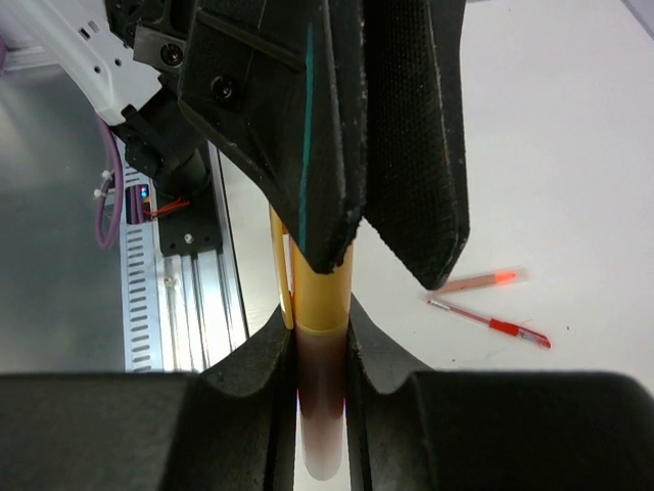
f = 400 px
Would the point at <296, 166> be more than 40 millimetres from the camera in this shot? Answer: Yes.
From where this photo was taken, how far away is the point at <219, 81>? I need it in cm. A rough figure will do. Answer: ~11 centimetres.
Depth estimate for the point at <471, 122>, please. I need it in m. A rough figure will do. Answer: ~0.55 metres.
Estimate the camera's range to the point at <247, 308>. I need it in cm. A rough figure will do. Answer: ~44 centimetres.
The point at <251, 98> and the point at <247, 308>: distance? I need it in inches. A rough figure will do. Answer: ~14 inches.
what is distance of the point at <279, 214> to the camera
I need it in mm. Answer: ~83 millimetres.
